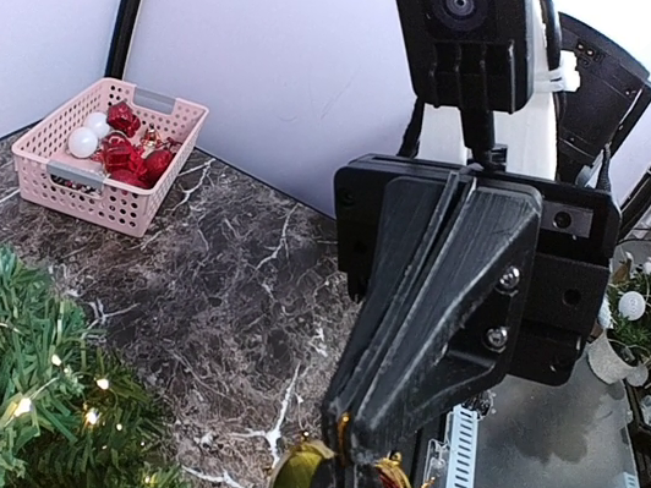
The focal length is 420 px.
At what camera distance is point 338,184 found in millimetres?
149

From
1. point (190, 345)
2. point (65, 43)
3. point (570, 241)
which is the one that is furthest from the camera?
point (65, 43)

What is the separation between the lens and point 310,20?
0.638 metres

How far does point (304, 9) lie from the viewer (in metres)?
0.632

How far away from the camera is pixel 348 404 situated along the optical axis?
0.079 m

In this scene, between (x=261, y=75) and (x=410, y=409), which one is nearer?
(x=410, y=409)

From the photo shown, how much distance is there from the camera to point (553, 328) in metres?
0.127

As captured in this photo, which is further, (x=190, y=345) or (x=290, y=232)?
(x=290, y=232)

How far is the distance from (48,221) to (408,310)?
1.733ft

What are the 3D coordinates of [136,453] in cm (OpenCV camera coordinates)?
(-7.2, 7.9, 13.5)

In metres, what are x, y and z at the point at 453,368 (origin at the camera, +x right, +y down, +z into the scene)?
(0.037, 0.036, 0.115)

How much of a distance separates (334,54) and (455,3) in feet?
2.038

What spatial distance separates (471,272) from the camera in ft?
0.315

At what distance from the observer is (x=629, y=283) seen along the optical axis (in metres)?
0.611

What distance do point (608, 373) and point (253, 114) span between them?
848mm

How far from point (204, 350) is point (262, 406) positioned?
3.40 inches

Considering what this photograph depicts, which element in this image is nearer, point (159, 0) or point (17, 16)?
point (17, 16)

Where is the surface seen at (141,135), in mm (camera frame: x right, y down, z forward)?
(-324, -192, 675)

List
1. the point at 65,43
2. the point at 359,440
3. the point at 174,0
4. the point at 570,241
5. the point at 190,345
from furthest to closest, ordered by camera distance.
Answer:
the point at 174,0
the point at 65,43
the point at 190,345
the point at 570,241
the point at 359,440

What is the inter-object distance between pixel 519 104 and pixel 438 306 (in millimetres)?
60

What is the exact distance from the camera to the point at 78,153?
55.6 centimetres

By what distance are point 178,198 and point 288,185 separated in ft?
0.845

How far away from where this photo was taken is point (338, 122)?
715 millimetres
